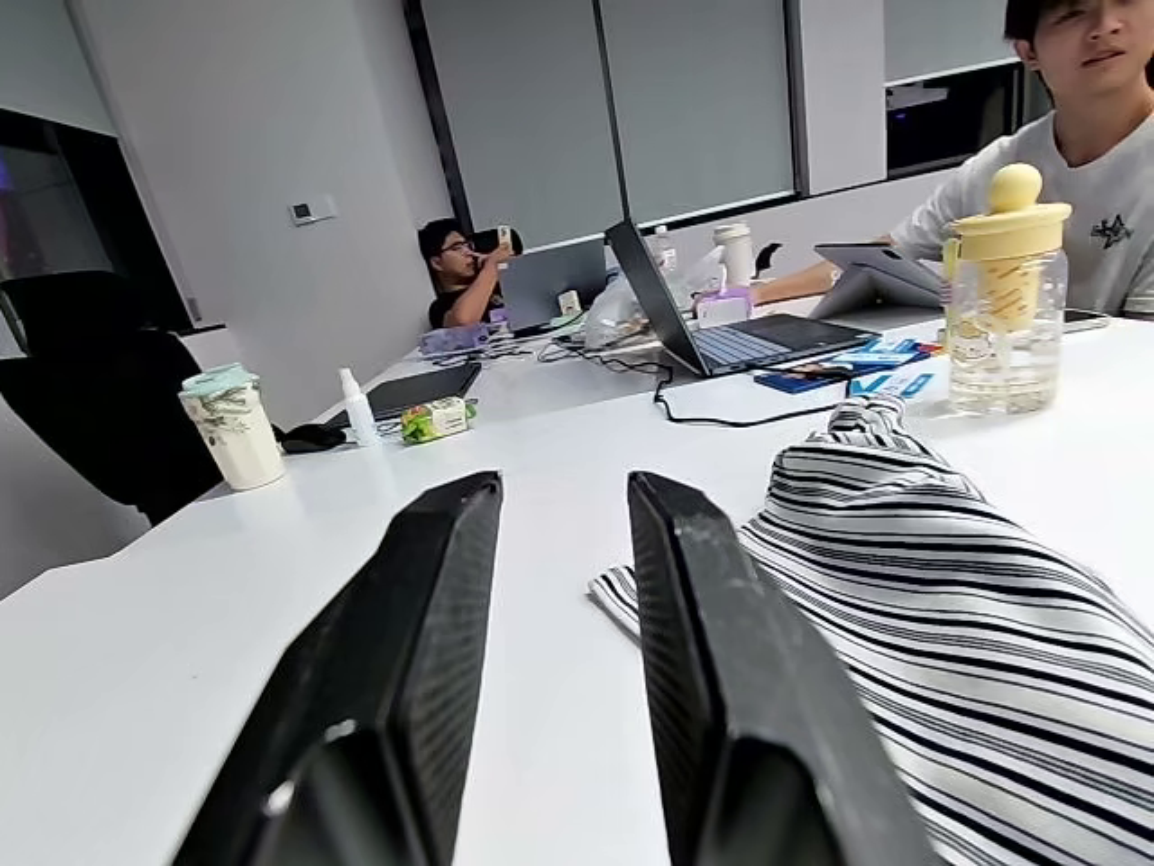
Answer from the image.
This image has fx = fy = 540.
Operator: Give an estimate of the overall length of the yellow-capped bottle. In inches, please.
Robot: 7.7in
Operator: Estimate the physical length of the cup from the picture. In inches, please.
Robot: 5.9in
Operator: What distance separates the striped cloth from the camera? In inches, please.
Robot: 10.4in
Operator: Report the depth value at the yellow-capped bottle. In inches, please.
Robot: 17.2in
